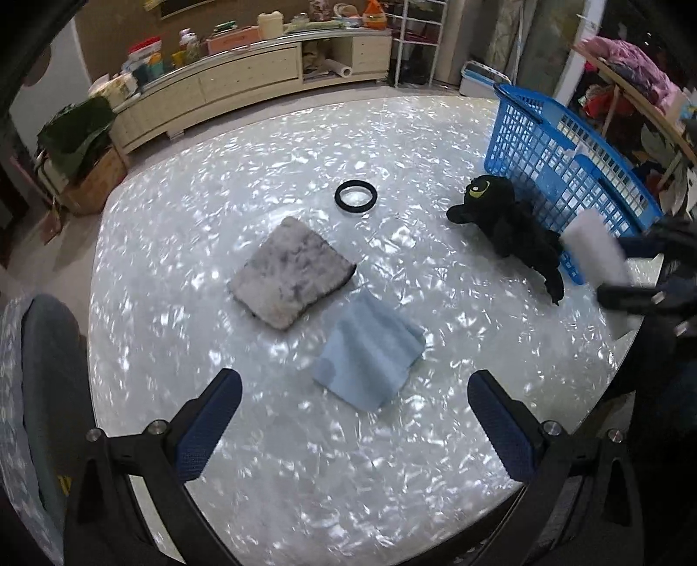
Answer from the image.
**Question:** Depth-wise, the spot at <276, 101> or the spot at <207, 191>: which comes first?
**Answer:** The spot at <207, 191> is in front.

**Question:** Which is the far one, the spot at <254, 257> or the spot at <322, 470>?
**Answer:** That's the spot at <254, 257>.

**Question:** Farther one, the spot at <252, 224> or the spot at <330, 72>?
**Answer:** My answer is the spot at <330, 72>.

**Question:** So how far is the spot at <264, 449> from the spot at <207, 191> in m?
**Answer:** About 0.296 m, straight-line.

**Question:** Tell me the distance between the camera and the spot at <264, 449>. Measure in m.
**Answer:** Estimated at 0.170 m.

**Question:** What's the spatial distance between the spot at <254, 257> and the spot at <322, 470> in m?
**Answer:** Around 0.189 m.

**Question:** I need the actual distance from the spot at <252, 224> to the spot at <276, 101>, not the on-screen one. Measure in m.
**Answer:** Approximately 1.438 m.

